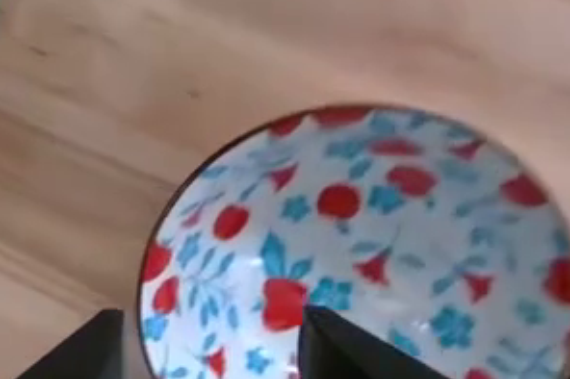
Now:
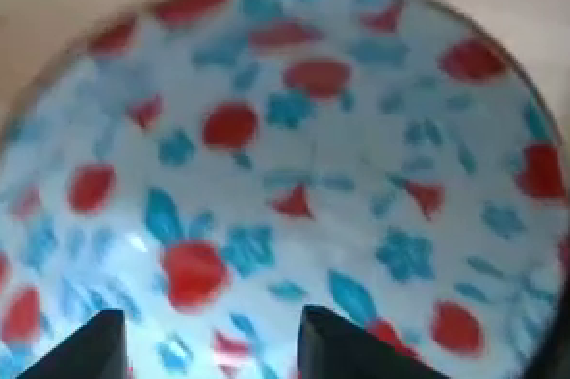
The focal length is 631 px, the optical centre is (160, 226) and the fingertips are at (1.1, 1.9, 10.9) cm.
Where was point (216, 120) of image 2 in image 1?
[329, 195]
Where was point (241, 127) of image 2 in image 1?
[346, 204]
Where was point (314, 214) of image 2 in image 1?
[388, 280]
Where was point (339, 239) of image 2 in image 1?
[404, 304]
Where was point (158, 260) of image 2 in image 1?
[262, 286]
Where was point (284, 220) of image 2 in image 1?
[364, 279]
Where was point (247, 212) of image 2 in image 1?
[337, 267]
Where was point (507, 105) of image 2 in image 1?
[546, 228]
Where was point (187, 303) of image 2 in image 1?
[274, 323]
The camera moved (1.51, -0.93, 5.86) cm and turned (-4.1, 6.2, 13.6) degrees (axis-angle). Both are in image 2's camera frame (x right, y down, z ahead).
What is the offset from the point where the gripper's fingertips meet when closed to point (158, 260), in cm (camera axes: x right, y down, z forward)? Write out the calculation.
Same point in image 1: (262, 286)
Lens distortion: small
Corrected for the turn = (262, 286) rotated by (4.1, -6.2, -13.6) degrees = (199, 223)
Parallax in x = 199 - 158 = 41 px
Pixels from centre = 199 - 160 = 39 px
Depth = (focal length * move right - pixels from centre * move ahead) / parallax = (631 * 1.51 - 39 * 5.86) / 41 = (952.81 - 228.54) / 41 = 724.27 / 41 = 17.7 cm
Right of the camera = (x - centre x) * depth / focal length = (158 - 160) * 17.7 / 631 = -0.1 cm
Down from the camera = (y - centre y) * depth / focal length = (260 - 226) * 17.7 / 631 = 1.0 cm
From the fingertips = (right, down, depth) - fingertips = (-0.1, 1.0, 17.7) - (1.1, 1.9, 10.9) = (-1.2, -0.9, 6.8) cm
Would the fingertips close on that exact spot? no
